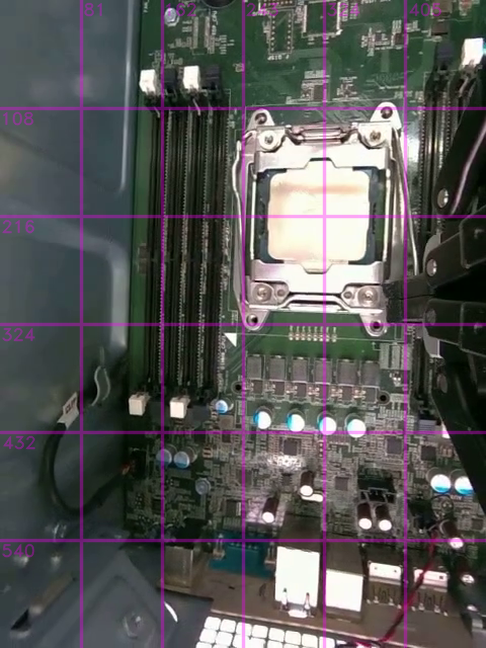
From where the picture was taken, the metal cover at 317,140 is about 176 millimetres away.
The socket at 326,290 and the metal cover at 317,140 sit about 66 millimetres from each other.
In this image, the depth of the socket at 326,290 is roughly 177 millimetres.
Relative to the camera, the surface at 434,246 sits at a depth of 116 millimetres.
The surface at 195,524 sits 192 millimetres from the camera.
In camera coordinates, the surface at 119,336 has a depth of 198 millimetres.
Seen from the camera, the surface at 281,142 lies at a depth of 179 millimetres.
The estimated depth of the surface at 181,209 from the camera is 192 millimetres.
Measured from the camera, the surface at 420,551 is 174 millimetres away.
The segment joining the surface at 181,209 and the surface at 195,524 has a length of 152 millimetres.
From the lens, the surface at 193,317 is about 191 millimetres away.
